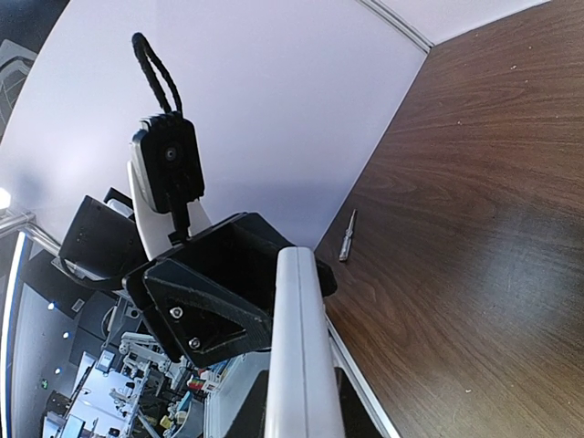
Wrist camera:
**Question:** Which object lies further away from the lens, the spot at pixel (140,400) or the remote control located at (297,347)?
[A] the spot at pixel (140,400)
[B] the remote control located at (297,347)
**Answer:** A

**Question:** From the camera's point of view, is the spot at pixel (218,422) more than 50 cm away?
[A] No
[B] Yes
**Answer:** B

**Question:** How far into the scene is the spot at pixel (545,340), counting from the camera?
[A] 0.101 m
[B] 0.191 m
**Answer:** B

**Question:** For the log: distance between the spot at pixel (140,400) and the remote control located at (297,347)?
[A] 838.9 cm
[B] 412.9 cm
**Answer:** B

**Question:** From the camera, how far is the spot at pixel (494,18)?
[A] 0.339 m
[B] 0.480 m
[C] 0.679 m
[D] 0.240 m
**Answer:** B

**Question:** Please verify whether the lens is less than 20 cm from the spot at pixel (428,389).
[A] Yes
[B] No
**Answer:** B

